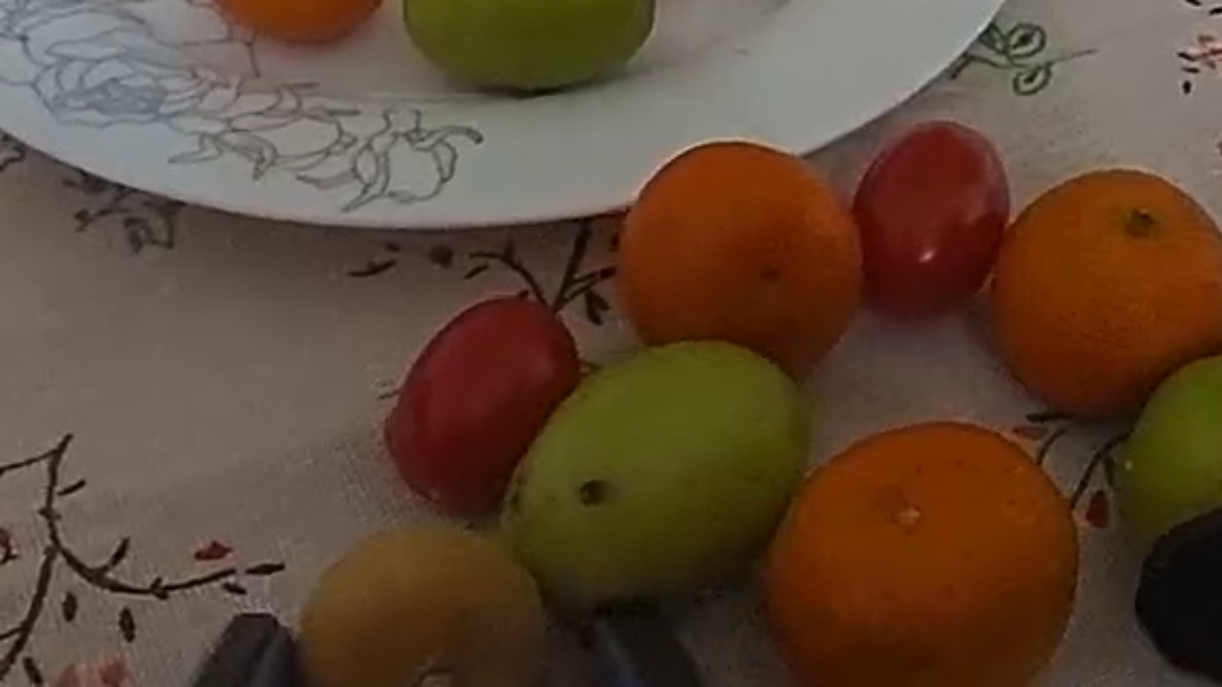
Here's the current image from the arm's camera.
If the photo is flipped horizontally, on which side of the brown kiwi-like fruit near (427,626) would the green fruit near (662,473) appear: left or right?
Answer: left
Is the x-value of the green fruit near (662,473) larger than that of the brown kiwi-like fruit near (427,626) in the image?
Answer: yes
